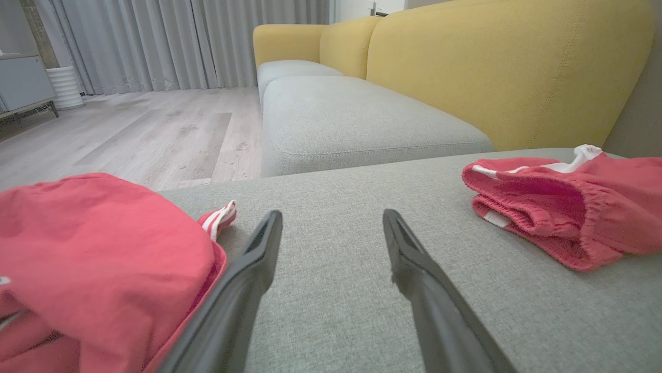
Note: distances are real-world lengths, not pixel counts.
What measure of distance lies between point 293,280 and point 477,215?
0.184 metres

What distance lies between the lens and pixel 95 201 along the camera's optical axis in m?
0.188

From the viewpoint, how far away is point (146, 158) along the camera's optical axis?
4.205ft

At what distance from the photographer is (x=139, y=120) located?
1888mm

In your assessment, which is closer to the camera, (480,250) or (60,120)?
(480,250)

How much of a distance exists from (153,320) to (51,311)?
3.4 cm

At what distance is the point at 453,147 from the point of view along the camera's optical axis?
0.582 m

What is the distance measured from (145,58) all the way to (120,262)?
3.679 meters

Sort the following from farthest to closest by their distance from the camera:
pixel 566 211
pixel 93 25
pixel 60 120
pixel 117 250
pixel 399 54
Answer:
1. pixel 93 25
2. pixel 60 120
3. pixel 399 54
4. pixel 566 211
5. pixel 117 250

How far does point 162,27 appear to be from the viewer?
105.78 inches

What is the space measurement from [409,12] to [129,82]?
324.7 centimetres

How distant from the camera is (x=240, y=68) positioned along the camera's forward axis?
3.087 meters

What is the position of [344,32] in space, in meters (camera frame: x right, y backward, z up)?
(0.091, -1.716, 1.141)

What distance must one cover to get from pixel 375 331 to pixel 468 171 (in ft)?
0.564

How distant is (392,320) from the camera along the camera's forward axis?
0.503 ft

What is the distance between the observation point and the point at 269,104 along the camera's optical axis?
0.929 m

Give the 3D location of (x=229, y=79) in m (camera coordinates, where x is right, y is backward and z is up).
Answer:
(-1.267, -3.118, 1.482)

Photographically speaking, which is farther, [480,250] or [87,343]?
[480,250]

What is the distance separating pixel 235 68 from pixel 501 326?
360.4 centimetres

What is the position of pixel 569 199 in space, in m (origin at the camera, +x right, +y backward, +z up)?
(0.188, -0.193, -0.001)

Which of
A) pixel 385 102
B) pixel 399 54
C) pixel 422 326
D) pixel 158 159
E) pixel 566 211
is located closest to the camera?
pixel 422 326

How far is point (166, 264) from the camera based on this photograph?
0.137 meters

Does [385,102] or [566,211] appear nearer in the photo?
[566,211]
